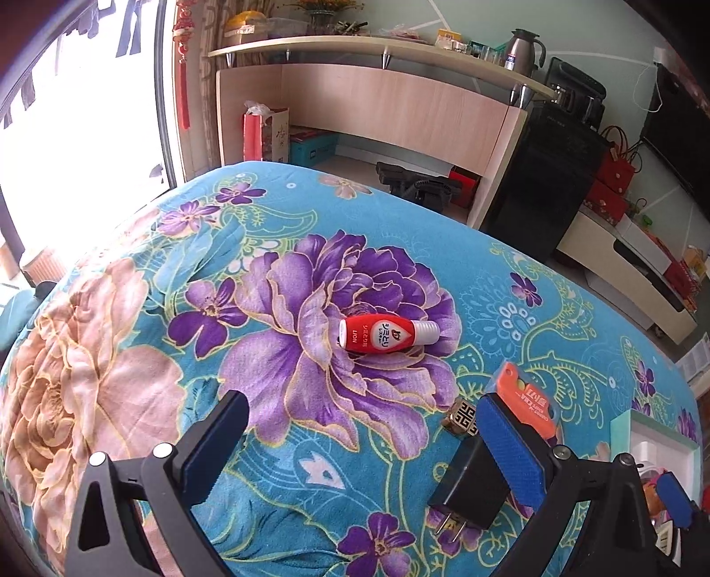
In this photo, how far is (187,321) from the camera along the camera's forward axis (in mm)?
183

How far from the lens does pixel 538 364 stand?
209 millimetres

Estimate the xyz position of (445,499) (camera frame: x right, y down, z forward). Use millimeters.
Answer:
(47, 102, 119)

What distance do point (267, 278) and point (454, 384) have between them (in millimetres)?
175

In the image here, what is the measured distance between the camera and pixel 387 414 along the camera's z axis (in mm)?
169

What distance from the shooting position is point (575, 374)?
0.674ft

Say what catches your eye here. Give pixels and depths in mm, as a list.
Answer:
- black plug [471,484]: 123 mm
- red bottle [386,335]: 190 mm

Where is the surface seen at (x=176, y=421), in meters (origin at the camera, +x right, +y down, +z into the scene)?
(-0.119, 0.071, 0.137)

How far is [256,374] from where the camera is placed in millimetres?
172

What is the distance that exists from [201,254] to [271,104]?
1411 mm

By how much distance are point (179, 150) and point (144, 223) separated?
1.164 meters

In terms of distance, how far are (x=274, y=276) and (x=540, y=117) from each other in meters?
1.117

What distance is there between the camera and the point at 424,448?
157 millimetres

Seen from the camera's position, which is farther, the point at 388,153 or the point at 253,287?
the point at 388,153

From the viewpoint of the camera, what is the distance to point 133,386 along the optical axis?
0.141 metres

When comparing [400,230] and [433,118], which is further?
[433,118]

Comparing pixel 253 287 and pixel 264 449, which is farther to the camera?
pixel 253 287

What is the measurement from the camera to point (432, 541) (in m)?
0.117
